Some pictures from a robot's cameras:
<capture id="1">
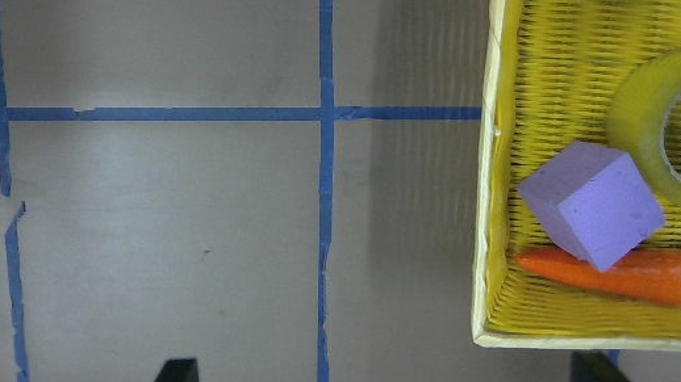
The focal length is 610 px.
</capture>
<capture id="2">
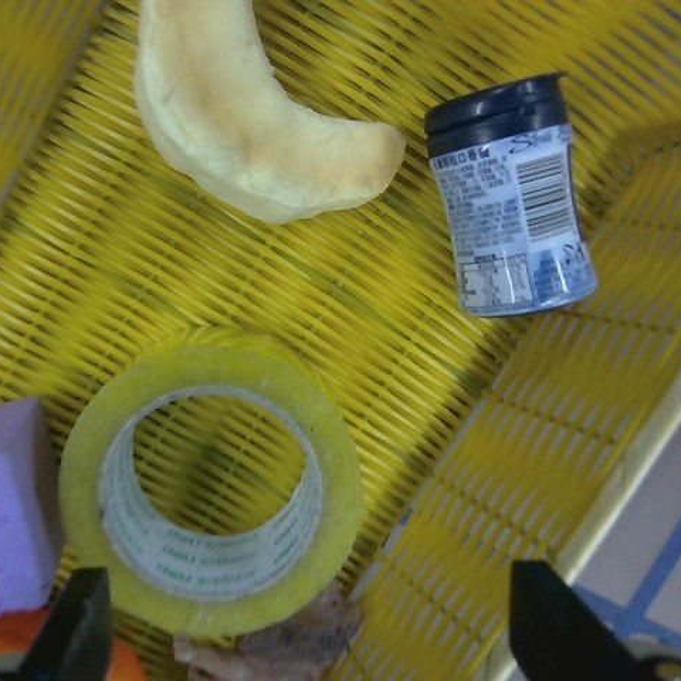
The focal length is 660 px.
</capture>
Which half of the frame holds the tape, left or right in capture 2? left
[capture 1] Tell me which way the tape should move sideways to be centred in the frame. left
